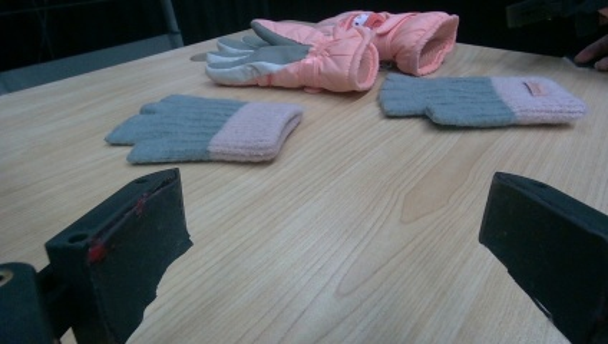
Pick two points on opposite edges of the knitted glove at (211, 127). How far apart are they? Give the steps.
Actual span ≈ 15.9 cm
Edges: (113, 129), (294, 127)
Apparent span = √((294 − 113)² + (129 − 127)²) = 181 px
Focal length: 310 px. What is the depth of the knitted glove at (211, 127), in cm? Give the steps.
Depth = focal length × actual span ÷ apparent span = 310 × 15.9 ÷ 181 = 27.2 cm
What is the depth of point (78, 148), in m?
0.264
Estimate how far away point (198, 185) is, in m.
0.212
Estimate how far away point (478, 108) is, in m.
0.257
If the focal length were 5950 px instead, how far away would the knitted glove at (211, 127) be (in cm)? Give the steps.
Depth = focal length × actual span ÷ apparent span = 5950 × 15.9 ÷ 181 = 522.7 cm
